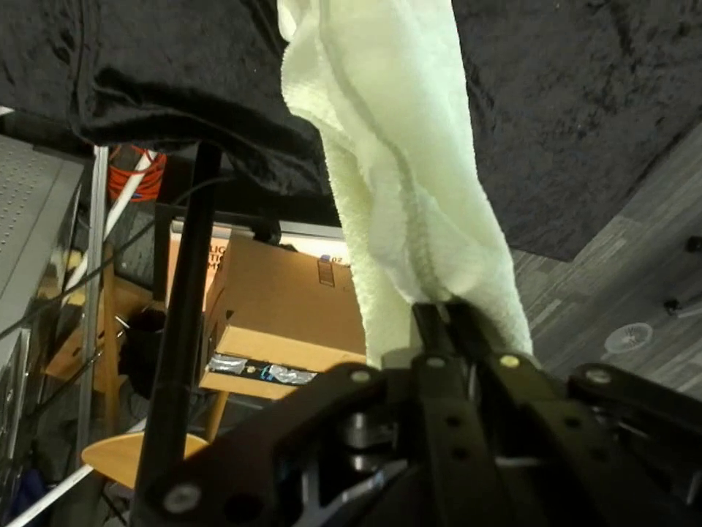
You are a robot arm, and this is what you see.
**I want to know how far the cloth near 401,162 is from point 168,255. Use cm.**
115.2

**Give me the range from the camera to the cloth near 401,162. Use cm.**
16.4

**If I'm looking through this camera, how far away is point 382,47? Use cm.**
17.0

**camera to point 627,268 distance pls
Use cm.**
213.1

**Identify whichever of point 684,430 and point 238,378 lies farther from the camera.**
point 238,378

